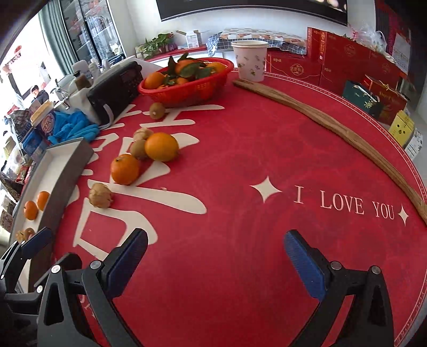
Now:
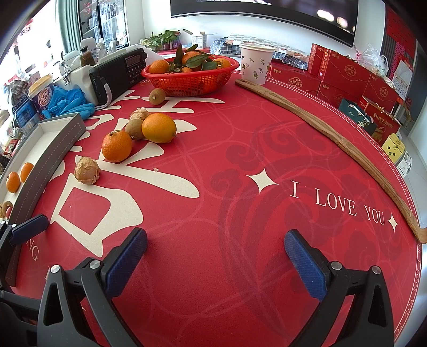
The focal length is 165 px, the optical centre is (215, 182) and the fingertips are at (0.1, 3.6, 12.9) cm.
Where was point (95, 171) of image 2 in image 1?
[108, 195]
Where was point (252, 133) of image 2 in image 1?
[254, 139]
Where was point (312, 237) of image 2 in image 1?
[316, 241]
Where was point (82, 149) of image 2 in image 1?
[93, 172]
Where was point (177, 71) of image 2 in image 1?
[172, 83]
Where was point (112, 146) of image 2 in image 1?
[120, 171]
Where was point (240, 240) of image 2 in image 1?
[247, 251]
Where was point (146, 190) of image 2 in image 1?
[157, 210]
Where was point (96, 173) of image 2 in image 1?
[109, 197]
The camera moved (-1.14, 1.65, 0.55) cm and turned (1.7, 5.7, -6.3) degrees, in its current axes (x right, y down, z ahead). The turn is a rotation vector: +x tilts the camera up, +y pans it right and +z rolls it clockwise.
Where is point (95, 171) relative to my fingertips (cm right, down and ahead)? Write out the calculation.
Same point in image 1: (108, 195)
Lens distortion: too large to triangulate
Depth by eye: about 13.5 cm
Right of the camera: about -12.1 cm
Down from the camera: about -1.2 cm
From the fingertips = (right, down, depth) - fingertips = (-12.1, -1.2, 13.5) - (0.1, 3.6, 12.9) = (-12.2, -4.8, 0.6) cm
Is that point where the fingertips would close? no
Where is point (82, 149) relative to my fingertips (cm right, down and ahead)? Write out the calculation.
Same point in image 1: (93, 172)
Lens distortion: too large to triangulate
Depth by eye: about 17.3 cm
Right of the camera: about -18.7 cm
Down from the camera: about -4.7 cm
From the fingertips = (right, down, depth) - fingertips = (-18.7, -4.7, 17.3) - (0.1, 3.6, 12.9) = (-18.8, -8.3, 4.4) cm
Is that point where the fingertips would close? no
